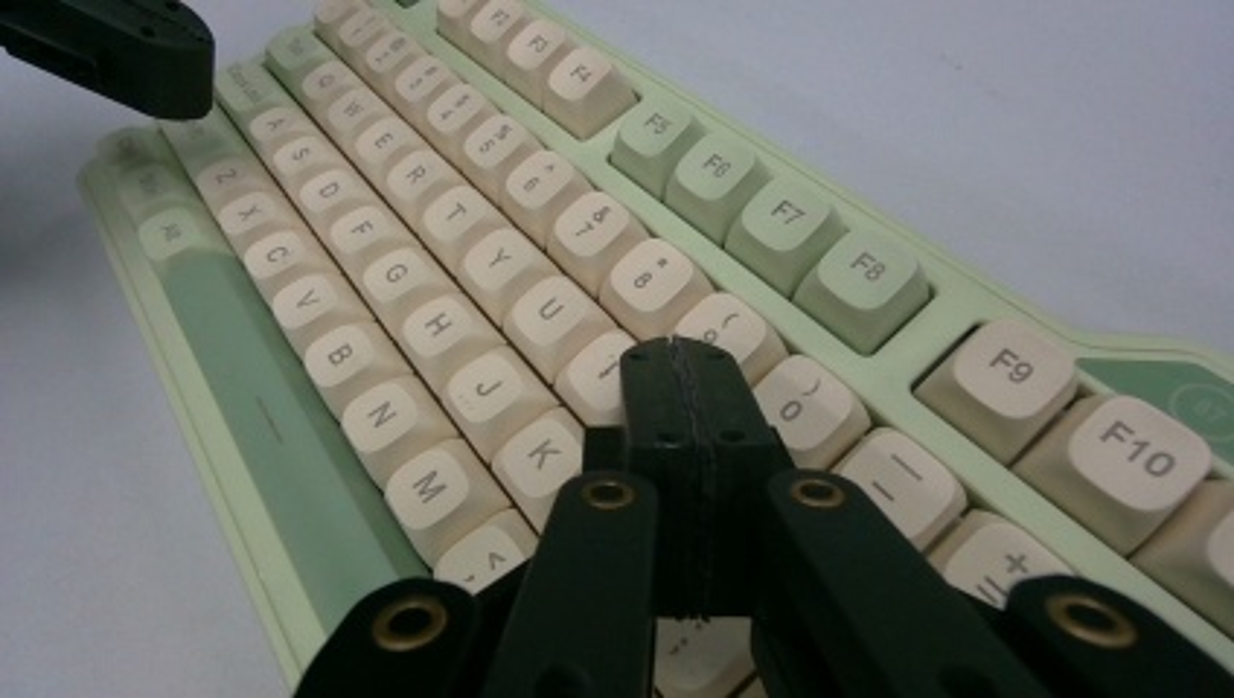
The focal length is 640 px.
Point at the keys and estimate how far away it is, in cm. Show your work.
Location: (554, 321)
Endpoints: (521, 352), (585, 297)
Size in the image = sqrt((585 - 521)^2 + (352 - 297)^2) = 84 px
True size ≈ 1.7 cm
Depth = focal length * true size / size in the image = 640 * 1.7 / 84 = 13.0 cm
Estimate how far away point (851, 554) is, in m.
0.057
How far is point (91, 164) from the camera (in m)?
0.191
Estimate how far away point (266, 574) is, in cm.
11.4
